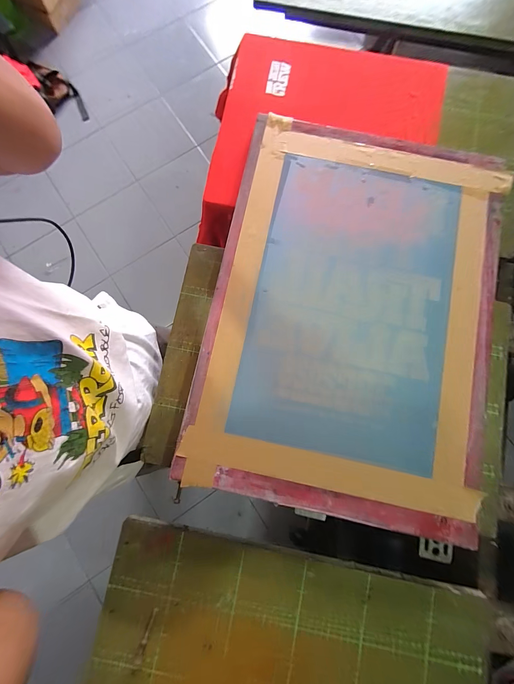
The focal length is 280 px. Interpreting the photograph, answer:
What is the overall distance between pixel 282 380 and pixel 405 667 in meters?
0.503

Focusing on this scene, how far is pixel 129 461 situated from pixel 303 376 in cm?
34.3

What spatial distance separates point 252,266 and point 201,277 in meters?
0.100

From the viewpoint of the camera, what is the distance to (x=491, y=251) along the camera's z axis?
0.495 metres

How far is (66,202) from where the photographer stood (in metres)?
1.453

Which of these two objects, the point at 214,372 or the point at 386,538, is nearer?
the point at 214,372

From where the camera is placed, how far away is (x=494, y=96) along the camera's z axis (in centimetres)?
55.3

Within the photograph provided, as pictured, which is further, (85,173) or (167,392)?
(85,173)

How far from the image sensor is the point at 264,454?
0.446 m

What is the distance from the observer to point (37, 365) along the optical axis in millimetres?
245

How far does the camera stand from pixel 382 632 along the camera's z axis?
1.490ft

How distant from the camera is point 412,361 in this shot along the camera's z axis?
0.463m

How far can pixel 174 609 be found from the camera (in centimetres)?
44.8

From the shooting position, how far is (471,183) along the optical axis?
0.507 m

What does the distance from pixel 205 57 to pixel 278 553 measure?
2424mm

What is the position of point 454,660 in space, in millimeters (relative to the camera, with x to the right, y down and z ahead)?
(299, 482, 451)

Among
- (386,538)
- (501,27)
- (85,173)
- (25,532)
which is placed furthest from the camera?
(85,173)

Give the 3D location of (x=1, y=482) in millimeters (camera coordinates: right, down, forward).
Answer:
(-188, 103, 201)

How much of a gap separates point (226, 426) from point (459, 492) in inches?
14.54

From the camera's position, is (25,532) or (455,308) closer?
(25,532)

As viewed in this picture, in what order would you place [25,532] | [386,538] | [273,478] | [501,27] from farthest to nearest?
[386,538] → [501,27] → [273,478] → [25,532]

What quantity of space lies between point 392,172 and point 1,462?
67.3cm

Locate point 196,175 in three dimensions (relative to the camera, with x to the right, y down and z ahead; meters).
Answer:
(-0.343, -0.939, 1.489)
